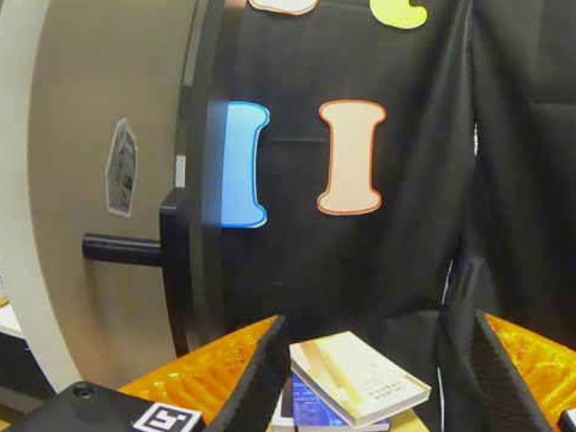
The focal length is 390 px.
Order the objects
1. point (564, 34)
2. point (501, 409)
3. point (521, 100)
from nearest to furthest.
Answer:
1. point (501, 409)
2. point (564, 34)
3. point (521, 100)

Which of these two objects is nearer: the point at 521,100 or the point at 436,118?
the point at 521,100

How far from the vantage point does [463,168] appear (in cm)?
90.2

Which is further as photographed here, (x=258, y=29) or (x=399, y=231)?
(x=399, y=231)

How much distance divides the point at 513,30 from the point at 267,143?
25.89 inches

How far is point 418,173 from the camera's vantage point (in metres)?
0.933

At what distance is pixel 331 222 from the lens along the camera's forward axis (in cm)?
90.3

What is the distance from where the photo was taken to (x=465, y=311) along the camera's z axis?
0.934 meters

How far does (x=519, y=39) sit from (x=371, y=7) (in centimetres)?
38.8

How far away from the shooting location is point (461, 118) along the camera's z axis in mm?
882

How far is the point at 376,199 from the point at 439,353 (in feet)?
1.831

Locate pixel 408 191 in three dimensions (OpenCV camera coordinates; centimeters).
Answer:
(31.1, -6.9, 94.7)

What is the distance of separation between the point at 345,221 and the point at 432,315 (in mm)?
421

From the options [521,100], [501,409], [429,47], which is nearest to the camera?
[501,409]

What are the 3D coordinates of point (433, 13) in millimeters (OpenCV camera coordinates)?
(379, -630, 849)

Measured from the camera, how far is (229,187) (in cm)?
77.1

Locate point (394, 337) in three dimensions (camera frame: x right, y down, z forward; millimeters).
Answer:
(283, 406, 1019)

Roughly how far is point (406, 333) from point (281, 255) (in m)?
0.461

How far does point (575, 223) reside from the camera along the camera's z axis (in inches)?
21.82

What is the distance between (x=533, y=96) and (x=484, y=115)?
0.649 ft

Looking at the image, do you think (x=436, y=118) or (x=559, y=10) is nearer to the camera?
(x=559, y=10)

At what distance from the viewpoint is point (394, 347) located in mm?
1017

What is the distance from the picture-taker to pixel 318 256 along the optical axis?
91.4cm
